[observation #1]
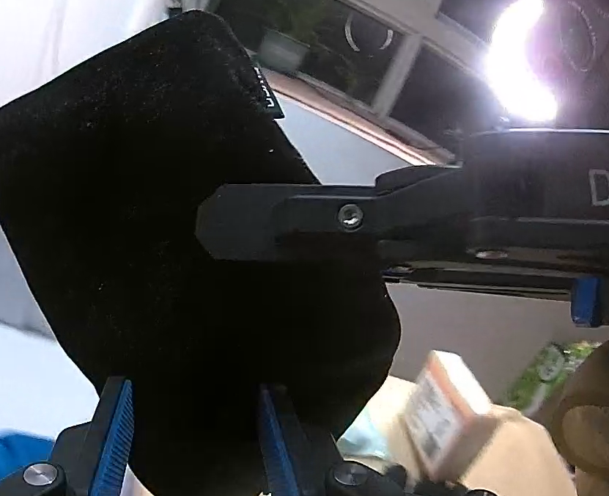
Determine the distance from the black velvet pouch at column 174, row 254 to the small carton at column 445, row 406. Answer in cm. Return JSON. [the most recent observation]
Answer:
{"answer_cm": 36.2}
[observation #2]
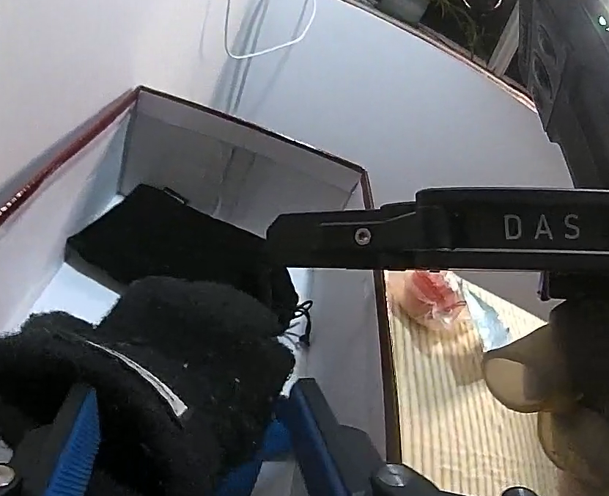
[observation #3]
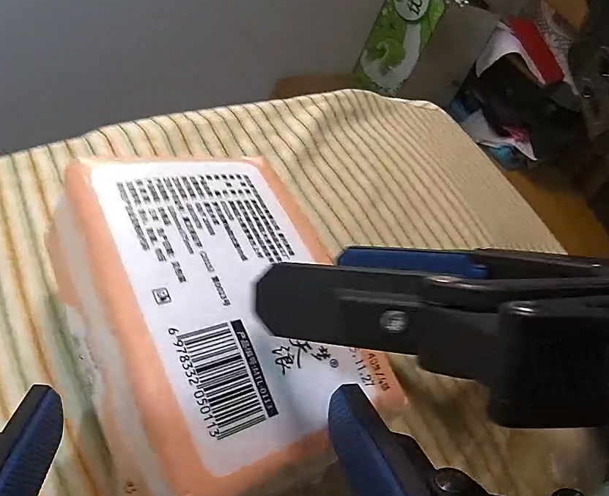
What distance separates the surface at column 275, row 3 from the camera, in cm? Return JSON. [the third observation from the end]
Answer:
{"answer_cm": 128.2}
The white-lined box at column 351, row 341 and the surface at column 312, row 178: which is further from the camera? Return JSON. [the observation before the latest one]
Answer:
{"answer": "surface at column 312, row 178"}
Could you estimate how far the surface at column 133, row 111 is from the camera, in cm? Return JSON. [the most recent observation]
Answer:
{"answer_cm": 62.0}
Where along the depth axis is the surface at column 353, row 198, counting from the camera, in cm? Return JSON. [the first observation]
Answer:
{"answer_cm": 10.0}
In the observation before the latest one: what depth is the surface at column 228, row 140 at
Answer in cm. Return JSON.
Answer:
{"answer_cm": 33.5}
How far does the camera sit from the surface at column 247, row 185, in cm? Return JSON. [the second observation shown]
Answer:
{"answer_cm": 35.8}
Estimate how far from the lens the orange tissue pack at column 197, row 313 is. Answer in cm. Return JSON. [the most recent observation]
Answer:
{"answer_cm": 11.4}
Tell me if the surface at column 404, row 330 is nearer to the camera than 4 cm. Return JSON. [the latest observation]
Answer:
{"answer": false}
